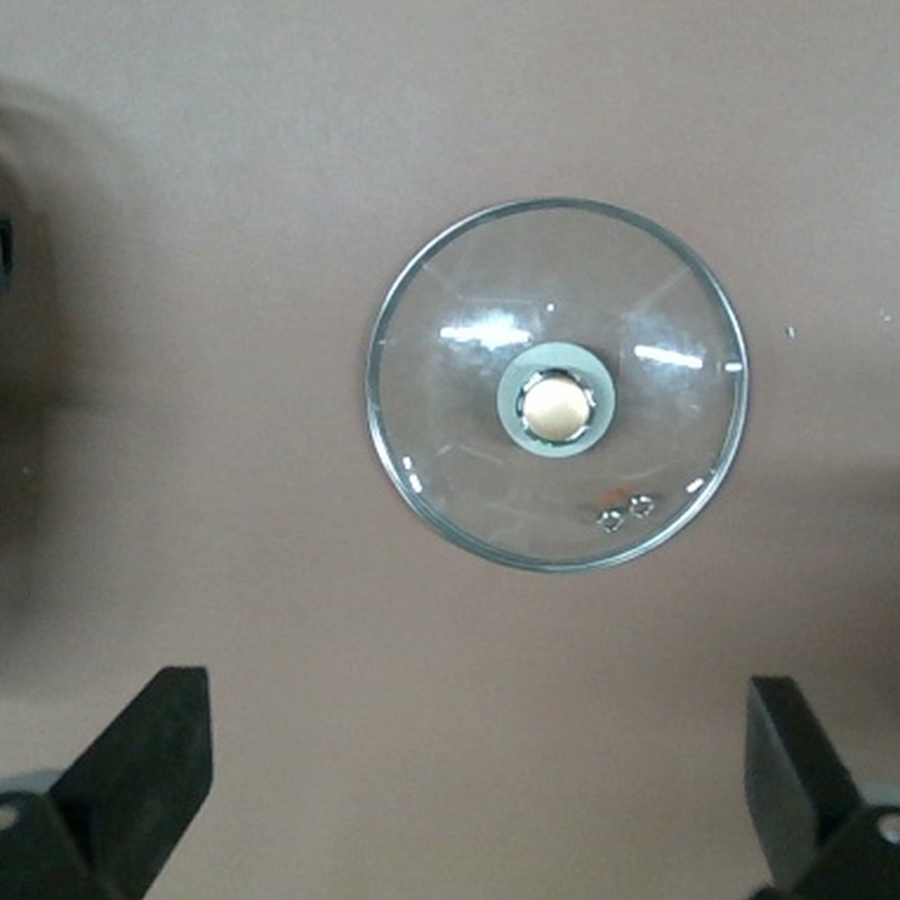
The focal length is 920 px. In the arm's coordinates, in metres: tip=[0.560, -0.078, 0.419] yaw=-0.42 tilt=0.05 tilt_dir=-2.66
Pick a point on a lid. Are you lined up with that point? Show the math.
Lid: at (557, 385)
Spot straight below the gripper: (538, 410)
Offset right in the image: about 0.011 m
Offset up in the image: about 0.015 m
Image right, in the arm's axes = (cos(yaw), sin(yaw)) = (cos(-0.42), sin(-0.42)) = (0.913, -0.408)
Image up, in the arm's axes = (-sin(yaw), cos(yaw)) = (0.408, 0.913)
Move = offset right * image right + offset up * image up = 0.011 * (0.913, -0.408) + 0.015 * (0.408, 0.913) = (0.016, 0.009) m
New position = tip + move = (0.560, -0.078) + (0.016, 0.009) = (0.576, -0.069) m
Length of the move = sqrt(0.016^2 + 0.009^2) = 0.018 m
Lined up (within 0.02 m)? 0.018 < 0.02, so yes
